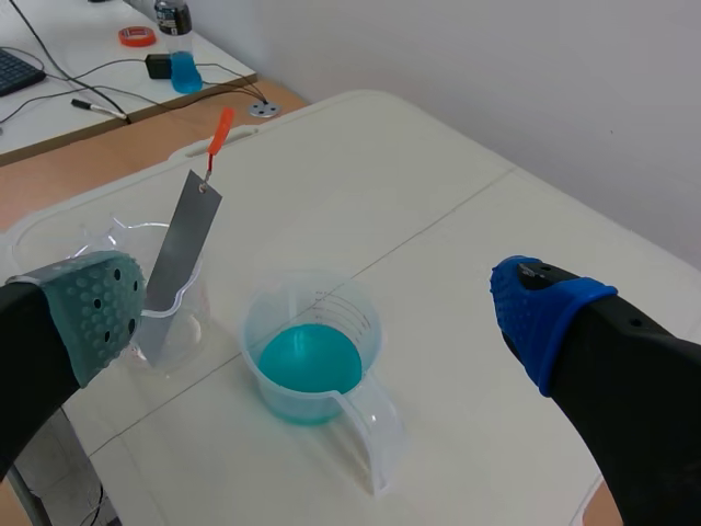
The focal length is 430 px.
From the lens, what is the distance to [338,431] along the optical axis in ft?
1.094

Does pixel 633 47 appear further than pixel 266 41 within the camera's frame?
No

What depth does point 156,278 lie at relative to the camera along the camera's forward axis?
327 mm

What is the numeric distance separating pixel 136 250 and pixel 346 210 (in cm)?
23.2

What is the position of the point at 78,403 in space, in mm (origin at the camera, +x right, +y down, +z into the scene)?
(-214, 110, 325)

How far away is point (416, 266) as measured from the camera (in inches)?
17.86

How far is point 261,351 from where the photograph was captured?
331mm

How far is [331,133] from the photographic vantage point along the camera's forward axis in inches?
22.92

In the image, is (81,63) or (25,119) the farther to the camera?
(81,63)

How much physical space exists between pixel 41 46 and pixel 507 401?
132.7 cm

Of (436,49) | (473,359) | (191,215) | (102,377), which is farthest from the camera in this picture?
(436,49)

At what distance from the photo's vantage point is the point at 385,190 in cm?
52.5

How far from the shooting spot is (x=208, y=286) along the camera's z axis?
40.9 cm

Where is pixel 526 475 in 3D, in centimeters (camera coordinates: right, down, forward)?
(13.1, 16.6, 32.8)

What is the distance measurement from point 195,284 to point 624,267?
45.5cm

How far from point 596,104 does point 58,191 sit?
0.890m

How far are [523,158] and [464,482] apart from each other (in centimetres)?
54.9

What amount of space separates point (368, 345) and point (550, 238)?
11.86 inches

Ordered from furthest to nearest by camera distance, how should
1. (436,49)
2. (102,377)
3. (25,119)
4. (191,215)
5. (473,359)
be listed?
(25,119)
(436,49)
(473,359)
(102,377)
(191,215)

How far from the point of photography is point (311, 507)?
297 mm

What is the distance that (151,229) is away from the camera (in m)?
0.330

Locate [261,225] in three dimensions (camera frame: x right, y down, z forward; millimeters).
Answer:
(-104, -38, 466)

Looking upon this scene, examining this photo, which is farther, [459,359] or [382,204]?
[382,204]
